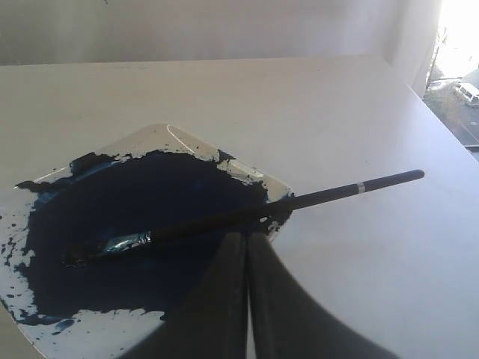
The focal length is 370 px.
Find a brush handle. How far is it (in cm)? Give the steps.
Position in the image: (174, 232)
Edges: (151, 237), (422, 171)
Apparent size = sqrt((422 - 151)^2 + (237 - 171)^2) = 279 px
Actual size ≈ 23.7 cm
Distance = focal length * actual size / apparent size = 370 * 23.7 / 279 = 31.4 cm
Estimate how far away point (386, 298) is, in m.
0.280
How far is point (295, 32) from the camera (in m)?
0.774
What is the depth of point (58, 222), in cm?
35.2
